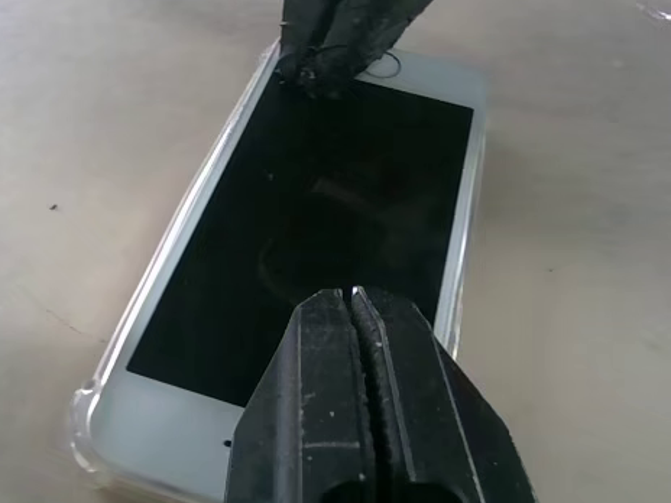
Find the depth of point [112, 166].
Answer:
Maybe 12.7cm.
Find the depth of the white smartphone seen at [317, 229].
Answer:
Maybe 11.8cm.
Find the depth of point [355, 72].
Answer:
Maybe 13.8cm.
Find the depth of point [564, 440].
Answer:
Maybe 10.6cm.
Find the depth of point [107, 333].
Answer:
Maybe 10.4cm.
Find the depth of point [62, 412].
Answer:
Maybe 9.5cm.
